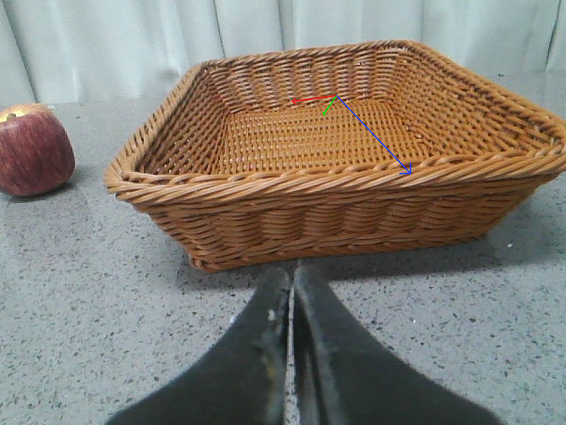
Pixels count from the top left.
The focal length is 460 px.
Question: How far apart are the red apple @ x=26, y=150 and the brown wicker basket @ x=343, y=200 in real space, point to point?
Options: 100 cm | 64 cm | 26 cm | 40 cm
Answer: 26 cm

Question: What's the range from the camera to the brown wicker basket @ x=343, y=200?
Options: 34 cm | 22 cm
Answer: 22 cm

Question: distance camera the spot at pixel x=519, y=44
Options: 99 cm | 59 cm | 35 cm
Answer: 59 cm

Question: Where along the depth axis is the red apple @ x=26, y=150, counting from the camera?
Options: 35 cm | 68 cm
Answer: 35 cm

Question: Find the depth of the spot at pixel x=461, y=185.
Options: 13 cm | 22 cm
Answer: 22 cm

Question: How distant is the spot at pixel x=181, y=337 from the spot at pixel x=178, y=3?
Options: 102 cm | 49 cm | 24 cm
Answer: 49 cm

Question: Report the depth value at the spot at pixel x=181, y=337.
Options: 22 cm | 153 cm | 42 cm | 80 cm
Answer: 22 cm

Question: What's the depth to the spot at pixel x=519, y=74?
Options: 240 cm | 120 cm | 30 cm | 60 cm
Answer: 60 cm

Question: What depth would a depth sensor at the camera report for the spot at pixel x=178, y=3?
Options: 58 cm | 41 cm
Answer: 58 cm

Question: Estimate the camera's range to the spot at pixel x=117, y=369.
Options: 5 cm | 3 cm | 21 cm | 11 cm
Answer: 21 cm

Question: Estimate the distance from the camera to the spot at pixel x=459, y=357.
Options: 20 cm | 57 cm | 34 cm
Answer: 20 cm

